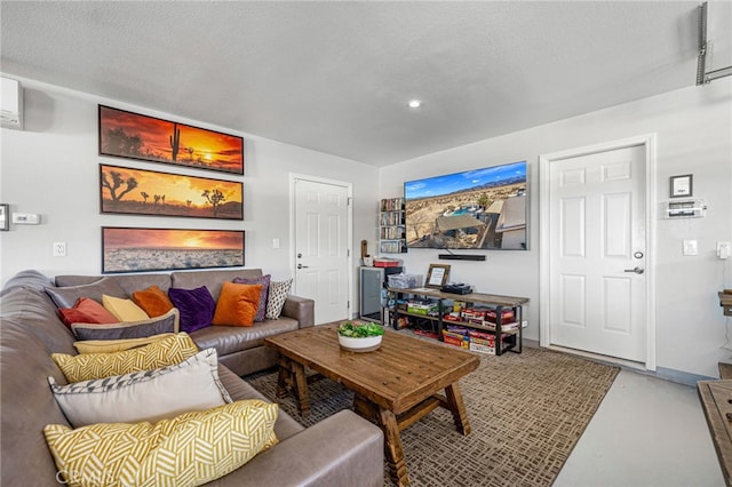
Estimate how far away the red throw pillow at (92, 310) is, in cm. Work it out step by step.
Edges: (60, 318), (113, 315)
Actual size ≈ 30.9 cm
Size in pixels = √((113 - 60)² + (318 - 315)²) = 53 px
Focal length ≈ 320 px
Distance from the camera = focal length · actual size / size in pixels = 320 · 30.9 / 53 = 186.6 cm
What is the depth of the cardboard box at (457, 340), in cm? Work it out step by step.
Edges: (443, 339), (468, 339)
Actual size ≈ 28.9 cm
Size in pixels = 468 - 443 = 25 px
Distance from the camera = focal length · actual size / size in pixels = 320 · 28.9 / 25 = 369.9 cm
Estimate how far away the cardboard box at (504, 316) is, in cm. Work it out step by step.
Edges: (484, 317), (515, 316)
Actual size ≈ 32.0 cm
Size in pixels = √((515 - 484)² + (317 - 316)²) = 31 px
Distance from the camera = focal length · actual size / size in pixels = 320 · 32.0 / 31 = 330.3 cm
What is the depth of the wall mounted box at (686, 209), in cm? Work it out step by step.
Edges: (660, 209), (707, 208)
Actual size ≈ 37.9 cm
Size in pixels = √((707 - 660)² + (209 - 208)²) = 47 px
Distance from the camera = focal length · actual size / size in pixels = 320 · 37.9 / 47 = 258.0 cm
